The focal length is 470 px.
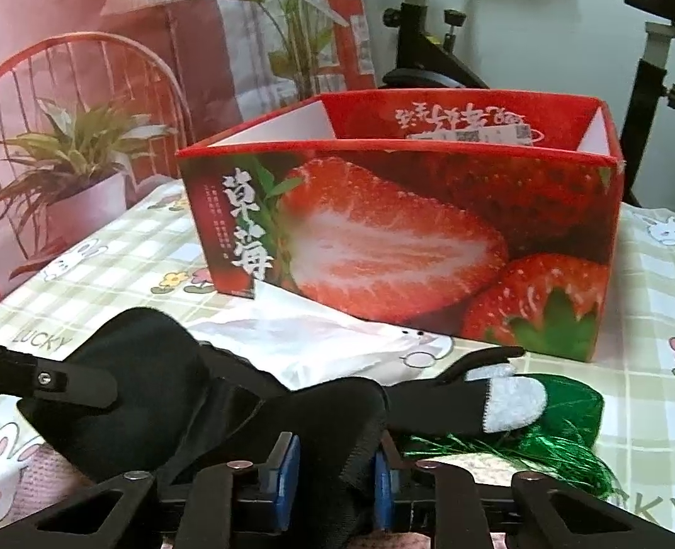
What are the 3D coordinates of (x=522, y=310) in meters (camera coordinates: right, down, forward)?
(0.113, 0.020, 0.271)

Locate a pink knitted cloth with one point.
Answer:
[41, 479]

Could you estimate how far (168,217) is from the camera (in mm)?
619

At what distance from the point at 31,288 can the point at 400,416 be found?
0.52 meters

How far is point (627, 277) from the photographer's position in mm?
340

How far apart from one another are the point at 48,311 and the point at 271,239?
0.943 ft

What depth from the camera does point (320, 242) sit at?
32.2 centimetres

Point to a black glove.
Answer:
(243,416)

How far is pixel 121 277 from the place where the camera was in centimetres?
48.1

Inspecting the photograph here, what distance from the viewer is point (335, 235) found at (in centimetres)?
31.3

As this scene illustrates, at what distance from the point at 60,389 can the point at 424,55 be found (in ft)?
3.78

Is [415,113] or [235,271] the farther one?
[415,113]

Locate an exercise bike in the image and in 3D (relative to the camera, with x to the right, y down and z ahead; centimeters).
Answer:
(665, 51), at (65.0, -47.6, 70.0)

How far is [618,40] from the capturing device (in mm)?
971

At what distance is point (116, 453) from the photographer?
0.637 feet

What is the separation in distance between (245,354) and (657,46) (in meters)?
0.98

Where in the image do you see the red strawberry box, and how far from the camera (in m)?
(407, 234), 0.285 m

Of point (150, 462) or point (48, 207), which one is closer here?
point (150, 462)

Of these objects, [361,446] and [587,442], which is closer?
[361,446]

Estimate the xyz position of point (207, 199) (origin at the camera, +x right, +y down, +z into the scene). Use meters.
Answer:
(-0.101, -0.060, 0.356)

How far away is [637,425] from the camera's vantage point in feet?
0.69
